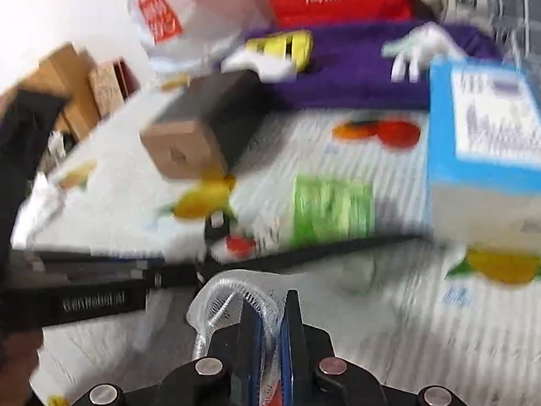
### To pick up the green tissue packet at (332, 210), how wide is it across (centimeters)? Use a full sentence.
The green tissue packet at (332, 210) measures 5.1 centimeters across.

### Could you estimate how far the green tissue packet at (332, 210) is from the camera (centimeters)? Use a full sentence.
From the viewpoint of this photo, the green tissue packet at (332, 210) is 20.7 centimeters away.

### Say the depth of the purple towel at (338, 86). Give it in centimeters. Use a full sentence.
The z-distance from the camera to the purple towel at (338, 86) is 31.6 centimeters.

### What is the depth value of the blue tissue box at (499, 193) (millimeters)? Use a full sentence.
Looking through the camera, the blue tissue box at (499, 193) is about 149 millimeters away.

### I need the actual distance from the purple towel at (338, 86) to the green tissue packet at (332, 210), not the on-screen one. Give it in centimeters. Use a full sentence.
Going straight from the purple towel at (338, 86) to the green tissue packet at (332, 210) covers 16.8 centimeters.

